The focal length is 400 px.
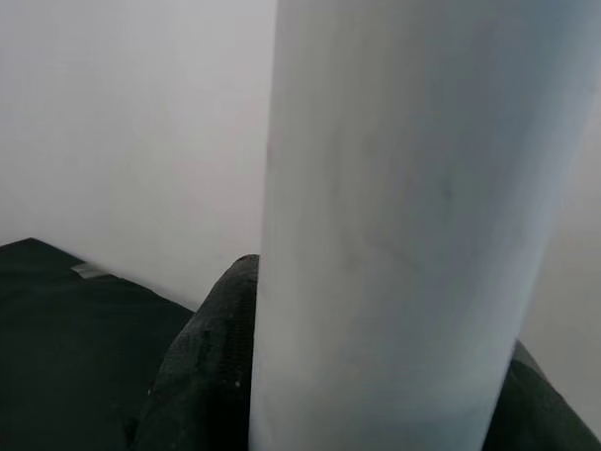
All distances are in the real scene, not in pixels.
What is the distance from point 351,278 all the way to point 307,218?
0.042ft

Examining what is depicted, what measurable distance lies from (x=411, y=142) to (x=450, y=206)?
0.012 meters

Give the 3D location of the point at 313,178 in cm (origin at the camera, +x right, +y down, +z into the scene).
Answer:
(0.2, -0.8, 6.6)

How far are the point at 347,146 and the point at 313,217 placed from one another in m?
0.013

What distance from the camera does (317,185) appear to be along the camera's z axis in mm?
66

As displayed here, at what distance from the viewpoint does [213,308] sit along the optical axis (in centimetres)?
7.4

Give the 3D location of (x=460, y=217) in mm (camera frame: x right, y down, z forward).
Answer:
(25, -1, 63)

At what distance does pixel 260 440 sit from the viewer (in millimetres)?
71

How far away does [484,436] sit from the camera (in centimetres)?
7.4

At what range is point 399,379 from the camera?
74 mm

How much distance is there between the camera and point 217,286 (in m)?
0.082

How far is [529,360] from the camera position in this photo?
0.253ft

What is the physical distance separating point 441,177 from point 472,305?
0.079ft

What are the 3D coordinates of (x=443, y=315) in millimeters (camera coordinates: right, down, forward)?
(25, 16, 69)

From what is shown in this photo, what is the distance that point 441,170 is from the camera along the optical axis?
0.198 ft

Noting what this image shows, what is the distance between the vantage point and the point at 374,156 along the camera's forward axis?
0.200ft

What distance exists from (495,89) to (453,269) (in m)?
0.029
